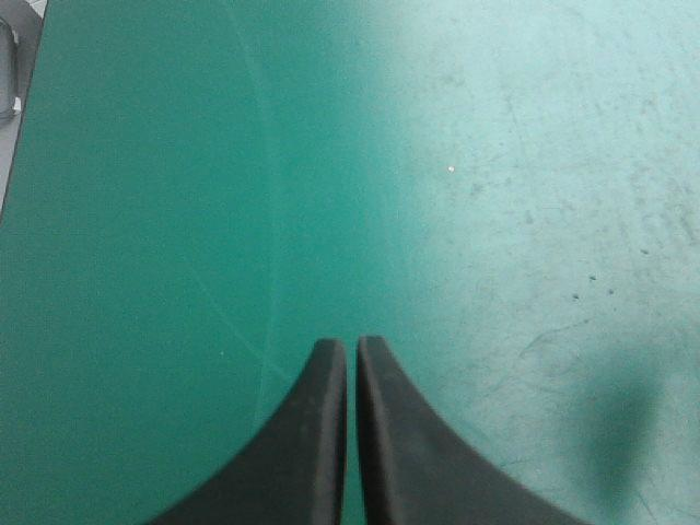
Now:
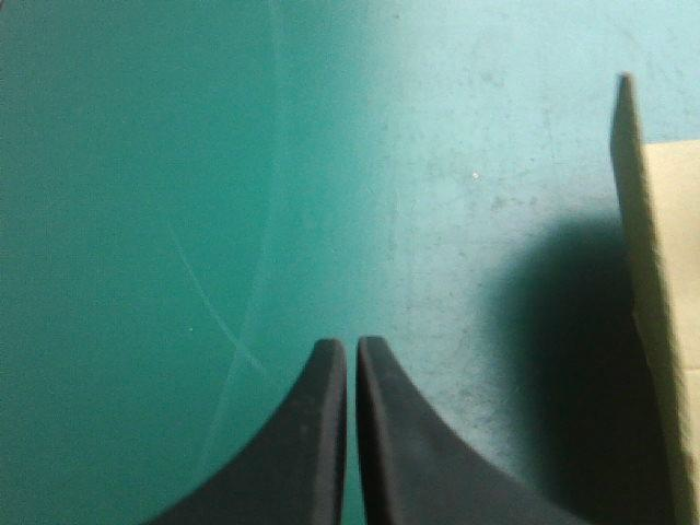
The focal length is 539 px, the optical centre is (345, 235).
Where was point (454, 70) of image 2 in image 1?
[417, 78]
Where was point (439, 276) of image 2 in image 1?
[432, 265]
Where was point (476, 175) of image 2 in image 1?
[452, 168]
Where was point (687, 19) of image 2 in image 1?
out of view
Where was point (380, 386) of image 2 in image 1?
on the gripper
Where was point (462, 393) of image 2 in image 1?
[468, 366]
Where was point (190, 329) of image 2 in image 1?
[220, 353]
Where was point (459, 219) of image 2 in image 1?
[443, 210]
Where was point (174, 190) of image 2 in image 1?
[188, 235]
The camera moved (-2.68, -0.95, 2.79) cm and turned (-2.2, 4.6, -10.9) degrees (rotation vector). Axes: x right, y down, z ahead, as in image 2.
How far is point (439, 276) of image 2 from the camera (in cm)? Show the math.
Same point in image 1: (432, 265)
Lens distortion: small
Without the rotation = (432, 265) rotated by (2.2, -4.6, 10.9) degrees = (383, 256)
Parallax in x = 383 − 439 = -56 px
Pixels from centre = 383 − 345 = 38 px
Depth = (focal length × move right − pixels from centre × move ahead) ÷ parallax = (539 × (-2.68) − 38 × 2.79) ÷ (-56) = (-1444.52 − 106.02) ÷ (-56) = -1550.54 ÷ (-56) = 27.7 cm
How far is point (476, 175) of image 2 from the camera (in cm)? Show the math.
Same point in image 1: (452, 168)
Lens distortion: small
Without the rotation = (452, 168) rotated by (2.2, -4.6, 10.9) degrees = (421, 165)
Parallax in x = 421 − 476 = -55 px
Pixels from centre = 421 − 345 = 76 px
Depth = (focal length × move right − pixels from centre × move ahead) ÷ parallax = (539 × (-2.68) − 76 × 2.79) ÷ (-55) = (-1444.52 − 212.04) ÷ (-55) = -1656.56 ÷ (-55) = 30.1 cm
